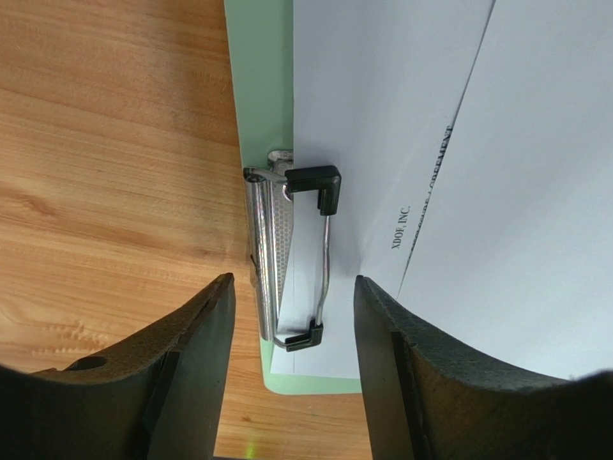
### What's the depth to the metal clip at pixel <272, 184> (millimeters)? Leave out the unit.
125

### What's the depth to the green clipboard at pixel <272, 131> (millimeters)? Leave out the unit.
117

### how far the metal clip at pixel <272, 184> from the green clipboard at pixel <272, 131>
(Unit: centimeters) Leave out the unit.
1.6

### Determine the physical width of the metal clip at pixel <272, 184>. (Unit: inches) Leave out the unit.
1.1

